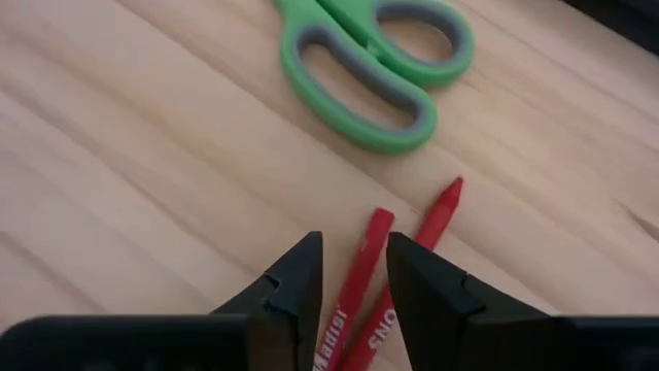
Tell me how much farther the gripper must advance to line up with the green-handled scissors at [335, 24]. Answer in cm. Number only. 6.3
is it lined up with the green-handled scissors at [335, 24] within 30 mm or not no
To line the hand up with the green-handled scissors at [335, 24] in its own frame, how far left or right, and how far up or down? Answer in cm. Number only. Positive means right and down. [-0.7, -7.2]
